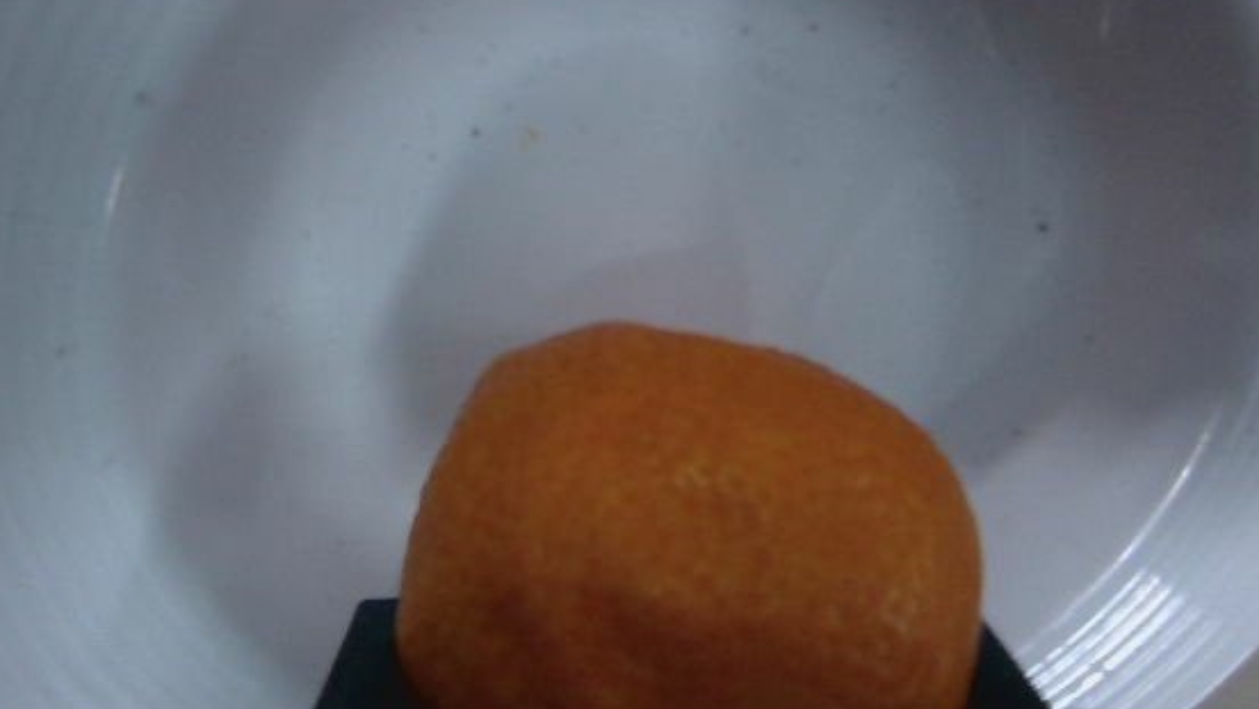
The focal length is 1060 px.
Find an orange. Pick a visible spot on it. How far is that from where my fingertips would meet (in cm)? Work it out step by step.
Where the fingertips would meet: pixel (653, 645), depth ≈ 16.0 cm
Orange: pixel (694, 559), depth ≈ 12.4 cm
Forward = object depth - fingertip depth = 12.4 - 16.0 = -3.6 cm
Right of the fingertips ≈ 0.2 cm
Down from the fingertips ≈ -2.3 cm
Straight-line distance = √(forward² + right² + down²) = √((-3.6)² + 0.2² + (-2.3)²) = 4.3 cm
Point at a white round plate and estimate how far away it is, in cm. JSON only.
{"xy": [299, 67], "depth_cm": 13.4}
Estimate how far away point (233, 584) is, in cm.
15.5
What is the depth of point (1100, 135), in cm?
15.4
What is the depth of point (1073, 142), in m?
0.16
